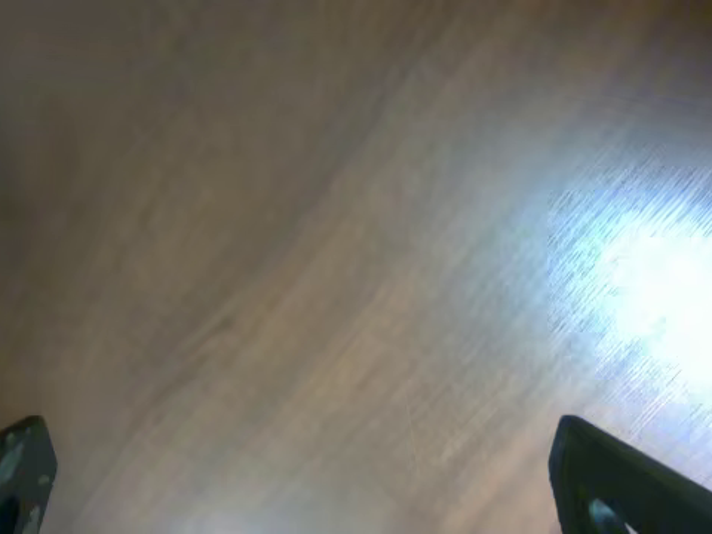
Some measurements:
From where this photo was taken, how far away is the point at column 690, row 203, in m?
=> 0.333 m or so.
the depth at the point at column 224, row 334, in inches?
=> I'd estimate 13.0 in.
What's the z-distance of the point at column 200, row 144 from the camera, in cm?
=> I'd say 30.1 cm.
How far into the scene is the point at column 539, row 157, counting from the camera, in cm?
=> 32.0 cm, roughly.
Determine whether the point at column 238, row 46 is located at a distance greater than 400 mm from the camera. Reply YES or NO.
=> NO
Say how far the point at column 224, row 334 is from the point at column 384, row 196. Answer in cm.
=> ~14.5 cm
